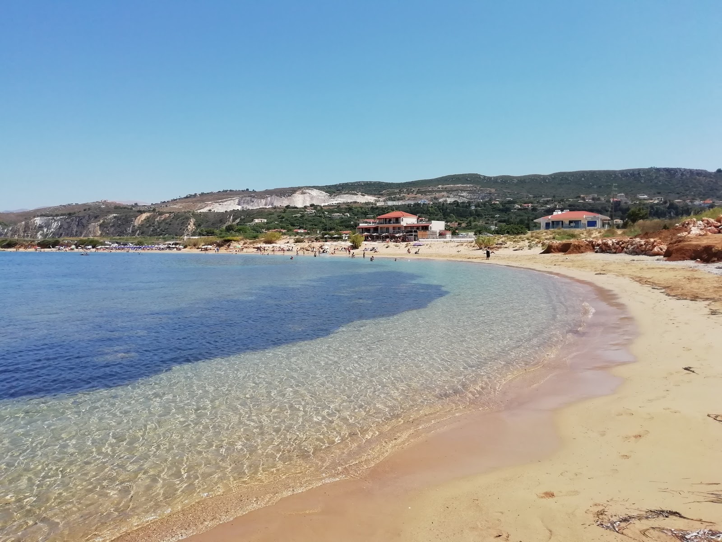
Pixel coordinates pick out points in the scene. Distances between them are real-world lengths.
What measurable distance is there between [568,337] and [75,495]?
1138 cm

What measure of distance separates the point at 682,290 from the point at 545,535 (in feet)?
57.2

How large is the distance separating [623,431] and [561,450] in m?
1.04

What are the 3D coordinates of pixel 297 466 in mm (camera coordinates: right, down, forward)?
(-776, 2389, 5488)

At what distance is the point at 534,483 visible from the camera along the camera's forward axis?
4707mm

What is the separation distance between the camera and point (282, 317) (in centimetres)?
1630

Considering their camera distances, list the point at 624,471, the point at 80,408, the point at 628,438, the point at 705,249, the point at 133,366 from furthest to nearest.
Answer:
the point at 705,249, the point at 133,366, the point at 80,408, the point at 628,438, the point at 624,471

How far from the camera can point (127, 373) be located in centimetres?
958

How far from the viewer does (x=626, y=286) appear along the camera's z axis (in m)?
20.8

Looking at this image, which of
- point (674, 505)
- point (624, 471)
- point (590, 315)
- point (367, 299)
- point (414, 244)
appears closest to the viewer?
point (674, 505)

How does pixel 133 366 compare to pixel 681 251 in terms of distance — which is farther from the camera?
pixel 681 251

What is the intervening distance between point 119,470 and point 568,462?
17.5ft

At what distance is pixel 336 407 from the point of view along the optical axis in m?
7.46

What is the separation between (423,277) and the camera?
105 ft

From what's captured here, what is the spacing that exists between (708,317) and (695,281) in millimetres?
8159

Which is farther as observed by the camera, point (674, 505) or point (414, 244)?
point (414, 244)

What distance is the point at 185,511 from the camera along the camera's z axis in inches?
179

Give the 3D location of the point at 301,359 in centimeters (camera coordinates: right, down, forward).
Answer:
(-139, 206, 1042)

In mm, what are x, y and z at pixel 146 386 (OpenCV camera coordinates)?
(-4135, 2226, 8656)

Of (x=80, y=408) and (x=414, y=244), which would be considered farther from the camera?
(x=414, y=244)

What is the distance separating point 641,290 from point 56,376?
67.8 feet

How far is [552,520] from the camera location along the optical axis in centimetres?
396

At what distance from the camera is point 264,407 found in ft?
24.6
